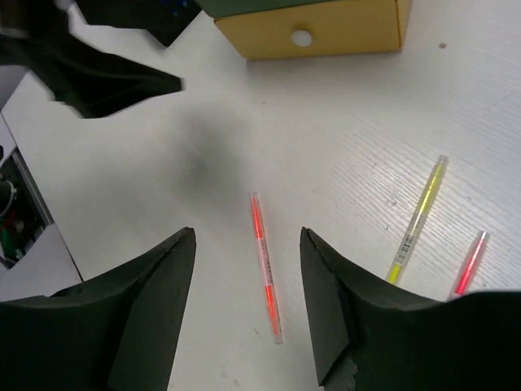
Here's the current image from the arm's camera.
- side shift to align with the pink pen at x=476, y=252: right: 0.174 m
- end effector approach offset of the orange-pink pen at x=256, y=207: 0.130 m
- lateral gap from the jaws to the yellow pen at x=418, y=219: right: 0.139 m
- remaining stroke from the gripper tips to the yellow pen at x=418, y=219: 0.076 m
